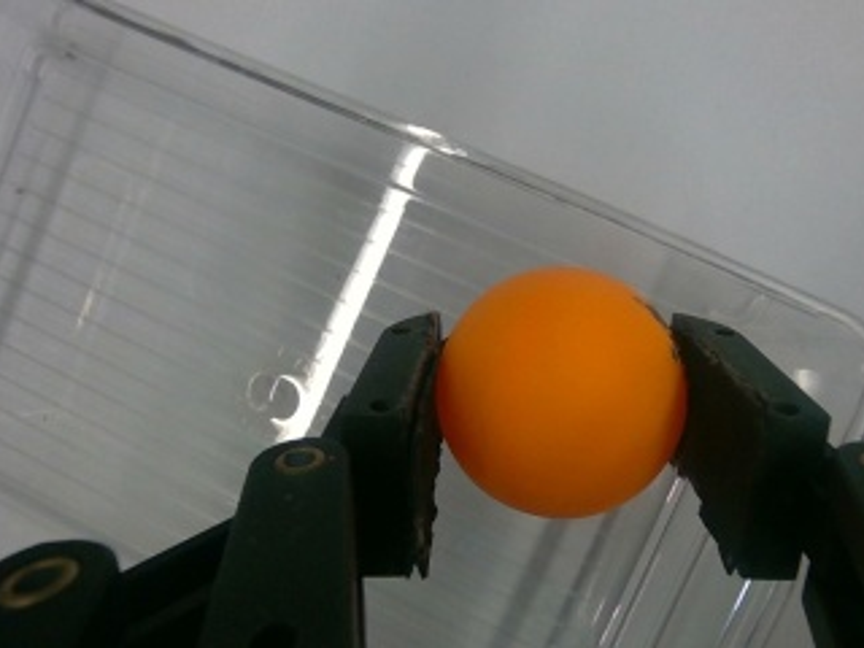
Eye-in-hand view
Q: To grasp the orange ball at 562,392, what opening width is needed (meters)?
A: Around 0.035 m across.
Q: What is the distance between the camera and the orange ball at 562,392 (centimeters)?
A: The camera is 7.5 cm from the orange ball at 562,392.
